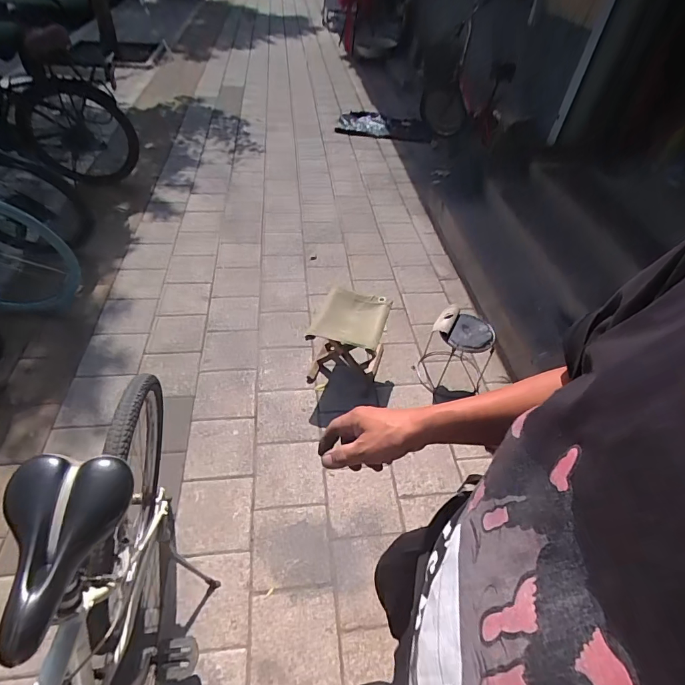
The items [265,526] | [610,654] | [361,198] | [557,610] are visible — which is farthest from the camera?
[361,198]

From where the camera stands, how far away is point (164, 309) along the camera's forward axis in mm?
1944

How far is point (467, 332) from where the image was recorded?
65.39 inches

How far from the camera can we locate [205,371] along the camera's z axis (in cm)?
176.6

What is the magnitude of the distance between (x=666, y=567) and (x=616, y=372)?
4.02 inches

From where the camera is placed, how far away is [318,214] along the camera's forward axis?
2702 millimetres

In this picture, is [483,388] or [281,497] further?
[483,388]

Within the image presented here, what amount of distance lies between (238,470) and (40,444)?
67.8cm

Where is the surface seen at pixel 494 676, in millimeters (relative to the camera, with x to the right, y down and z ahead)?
(85, 186, 234)

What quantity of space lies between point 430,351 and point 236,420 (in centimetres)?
91.1

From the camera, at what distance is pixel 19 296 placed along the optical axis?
180.6 cm

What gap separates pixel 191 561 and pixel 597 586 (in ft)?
4.42

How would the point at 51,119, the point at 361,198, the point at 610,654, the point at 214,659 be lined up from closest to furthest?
the point at 610,654, the point at 214,659, the point at 51,119, the point at 361,198

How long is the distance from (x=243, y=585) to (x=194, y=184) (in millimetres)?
2268

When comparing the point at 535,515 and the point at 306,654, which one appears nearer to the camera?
the point at 535,515

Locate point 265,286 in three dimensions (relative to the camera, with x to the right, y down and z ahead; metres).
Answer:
(-0.390, -0.285, 2.134)

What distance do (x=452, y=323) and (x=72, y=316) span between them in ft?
5.24

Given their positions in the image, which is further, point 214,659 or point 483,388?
point 483,388

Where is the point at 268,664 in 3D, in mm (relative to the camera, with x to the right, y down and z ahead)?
(-196, 859, 1123)

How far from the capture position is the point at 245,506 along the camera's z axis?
55.43 inches

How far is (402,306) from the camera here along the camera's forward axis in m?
2.11

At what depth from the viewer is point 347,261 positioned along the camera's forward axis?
2.31 metres

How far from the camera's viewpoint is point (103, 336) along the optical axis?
1774mm
